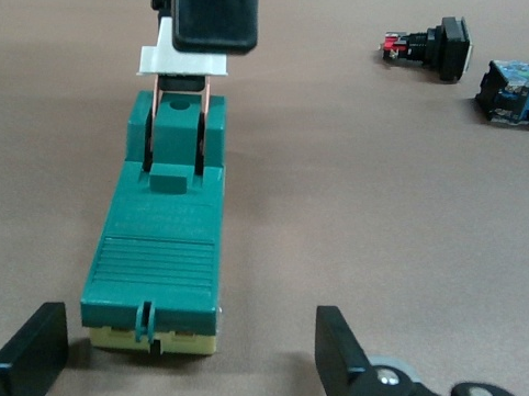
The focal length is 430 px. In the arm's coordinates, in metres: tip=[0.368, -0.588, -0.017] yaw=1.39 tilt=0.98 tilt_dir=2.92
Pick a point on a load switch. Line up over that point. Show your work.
Load switch: at (158, 252)
Going straight down, the gripper lands at: (191, 330)
Offset right in the image: about -0.013 m
Offset up in the image: about 0.008 m
Image right, in the arm's axes = (cos(yaw), sin(yaw)) = (cos(1.39), sin(1.39)) = (0.180, 0.984)
Image up, in the arm's axes = (-sin(yaw), cos(yaw)) = (-0.984, 0.180)
Move = offset right * image right + offset up * image up = -0.013 * (0.180, 0.984) + 0.008 * (-0.984, 0.180) = (-0.010, -0.011) m
New position = tip + move = (0.368, -0.588) + (-0.010, -0.011) = (0.358, -0.599) m
Length of the move = sqrt((-0.010)^2 + (-0.011)^2) = 0.015 m
Lined up before moving (within 0.02 m)? 0.015 < 0.02, so yes
